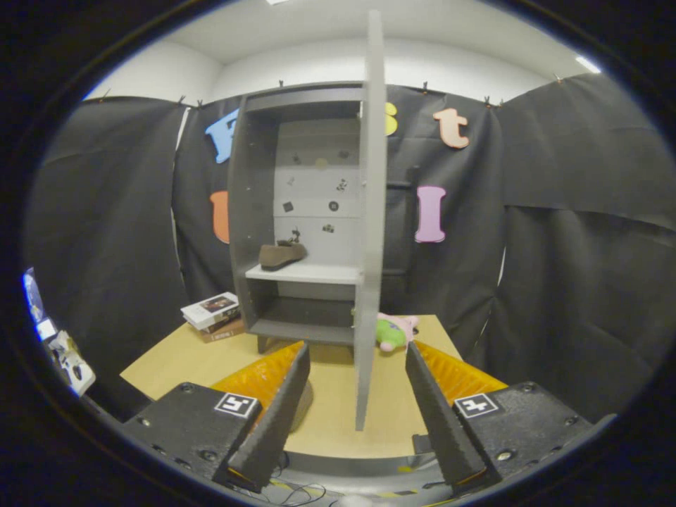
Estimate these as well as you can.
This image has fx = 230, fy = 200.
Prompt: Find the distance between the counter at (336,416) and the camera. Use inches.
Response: 16.8 in

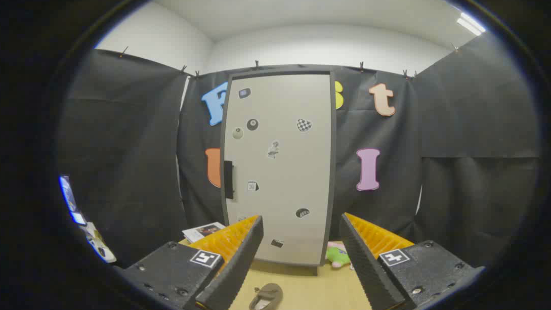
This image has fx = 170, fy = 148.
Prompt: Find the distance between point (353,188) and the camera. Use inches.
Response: 36.8 in

